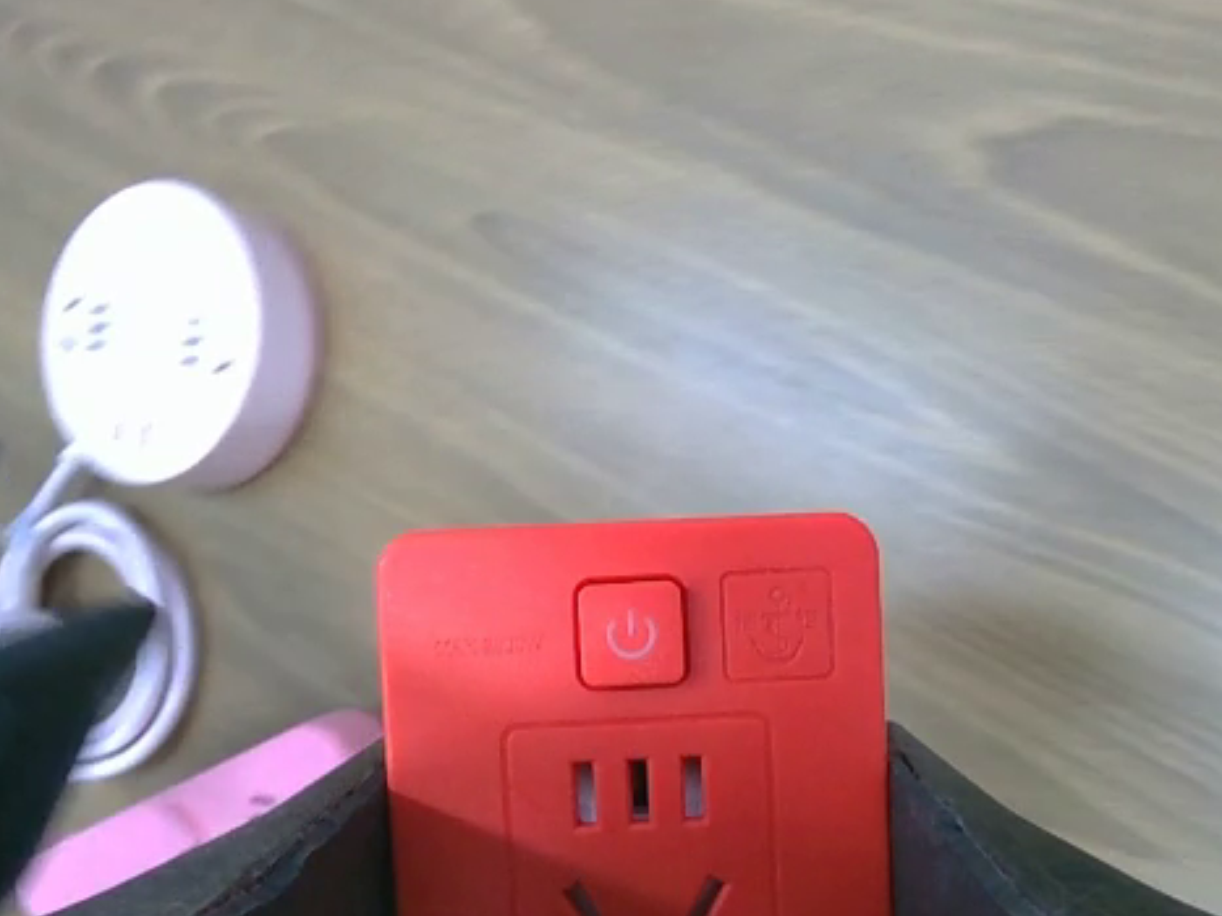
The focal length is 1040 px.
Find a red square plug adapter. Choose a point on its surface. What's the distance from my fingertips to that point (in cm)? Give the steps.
Where the fingertips would meet: pixel (648, 748), depth ≈ 14.9 cm
Red square plug adapter: pixel (637, 710), depth ≈ 12.0 cm
Ahead = object depth - fingertip depth = 12.0 - 14.9 = -2.9 cm
Right of the fingertips ≈ 0.0 cm
Down from the fingertips ≈ -0.8 cm
Straight-line distance = √(ahead² + right² + down²) = √((-2.9)² + 0.0² + (-0.8)²) = 3.0 cm
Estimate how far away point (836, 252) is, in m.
0.279
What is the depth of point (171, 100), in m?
0.373
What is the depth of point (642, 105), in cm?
30.0
